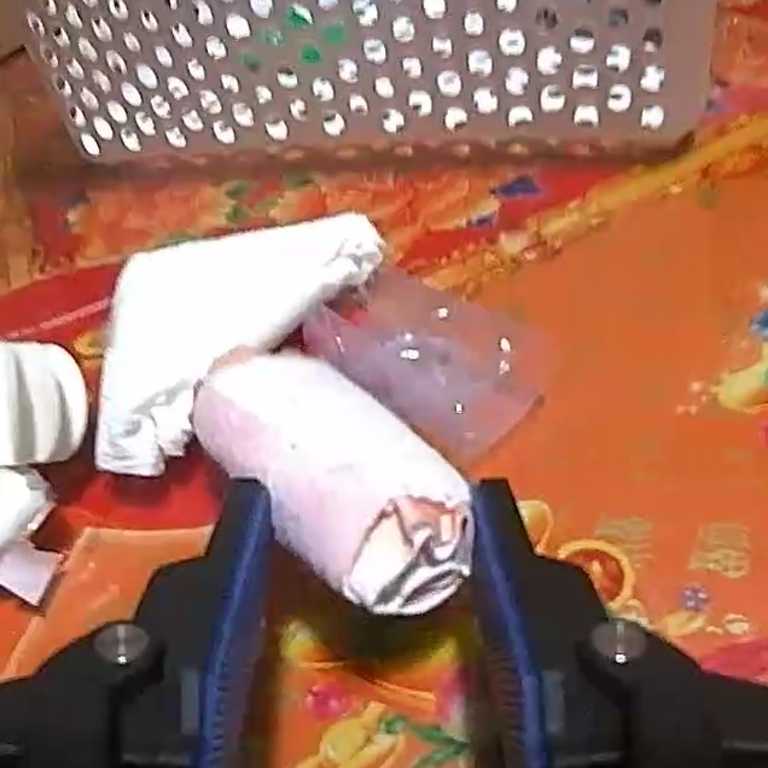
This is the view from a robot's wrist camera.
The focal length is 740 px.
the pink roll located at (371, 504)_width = 3 centimeters
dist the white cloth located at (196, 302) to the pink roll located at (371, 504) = 10 centimeters
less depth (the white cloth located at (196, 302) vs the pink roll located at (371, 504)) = the pink roll
